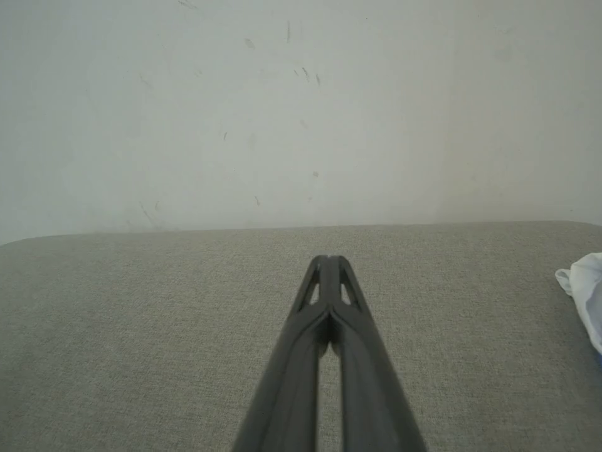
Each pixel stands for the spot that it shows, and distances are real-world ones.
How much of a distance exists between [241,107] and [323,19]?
0.616 ft

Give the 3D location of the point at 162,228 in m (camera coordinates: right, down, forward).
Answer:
(-0.296, 0.005, 0.698)

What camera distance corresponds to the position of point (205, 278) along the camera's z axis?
363 millimetres

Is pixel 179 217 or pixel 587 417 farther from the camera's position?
pixel 179 217

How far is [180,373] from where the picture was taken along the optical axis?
0.251 metres

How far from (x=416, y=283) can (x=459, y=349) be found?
3.27 inches

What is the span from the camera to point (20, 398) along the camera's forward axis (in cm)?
25.8

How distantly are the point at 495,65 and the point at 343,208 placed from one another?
12.57 inches

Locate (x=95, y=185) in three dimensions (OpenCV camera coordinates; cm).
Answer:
(-42.9, -8.5, 68.7)

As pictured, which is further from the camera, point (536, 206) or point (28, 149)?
point (28, 149)

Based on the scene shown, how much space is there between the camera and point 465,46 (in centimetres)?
41.2

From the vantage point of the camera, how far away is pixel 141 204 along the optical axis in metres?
0.681

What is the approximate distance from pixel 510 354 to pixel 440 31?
41.9 cm

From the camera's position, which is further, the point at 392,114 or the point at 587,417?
the point at 392,114

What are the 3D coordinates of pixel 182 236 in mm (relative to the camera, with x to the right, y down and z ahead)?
(-174, 16, 477)

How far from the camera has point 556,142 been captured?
0.433 m

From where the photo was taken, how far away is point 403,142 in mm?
492

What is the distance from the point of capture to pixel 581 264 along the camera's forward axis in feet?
0.778

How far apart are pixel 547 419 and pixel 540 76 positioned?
444 mm

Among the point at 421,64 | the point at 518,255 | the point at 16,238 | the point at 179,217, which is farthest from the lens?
the point at 16,238

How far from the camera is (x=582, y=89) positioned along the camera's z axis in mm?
394

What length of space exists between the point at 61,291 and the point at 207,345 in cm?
23.7

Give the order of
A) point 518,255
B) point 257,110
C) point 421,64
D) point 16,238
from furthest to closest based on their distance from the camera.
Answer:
1. point 16,238
2. point 257,110
3. point 421,64
4. point 518,255
